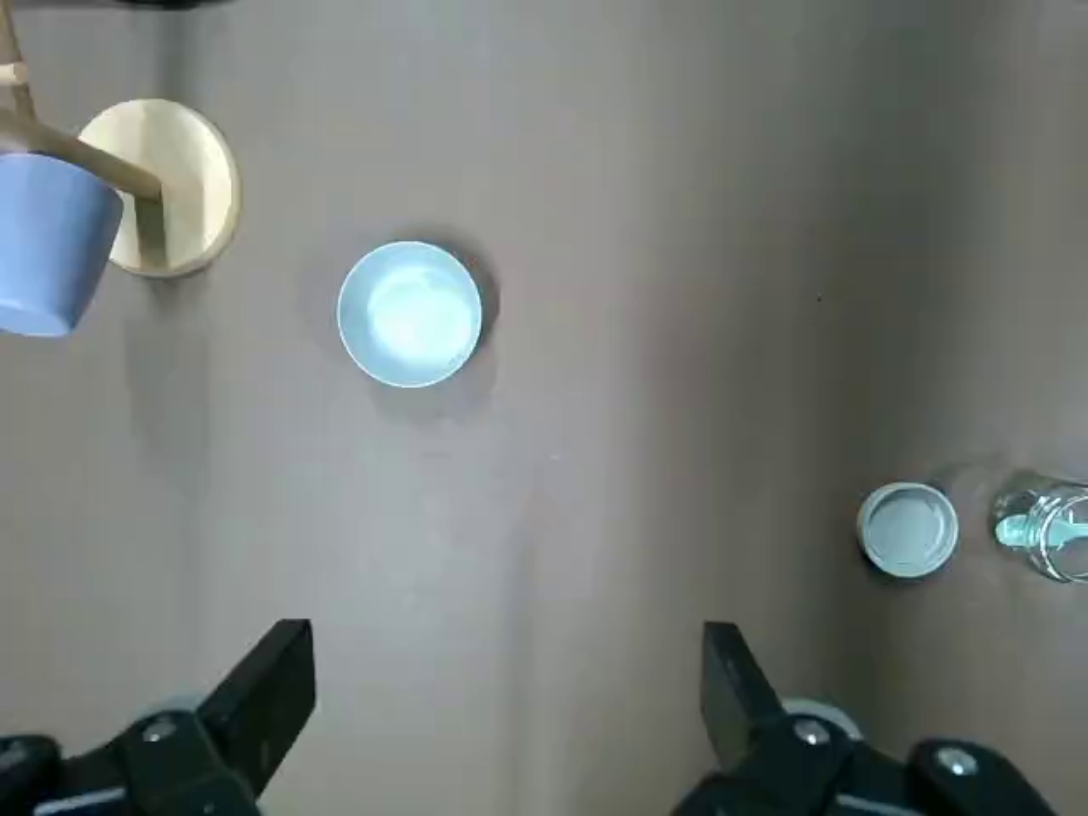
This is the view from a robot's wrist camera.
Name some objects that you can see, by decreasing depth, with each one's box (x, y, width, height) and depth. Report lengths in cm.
1. small white bowl: [857, 483, 102, 95]; 58.9 cm
2. light blue spoon: [994, 515, 94, 34]; 58.1 cm
3. light blue bowl: [337, 241, 146, 147]; 58.1 cm
4. clear glass jar: [991, 471, 97, 112]; 55.8 cm
5. blue mug: [0, 153, 122, 184]; 43.2 cm

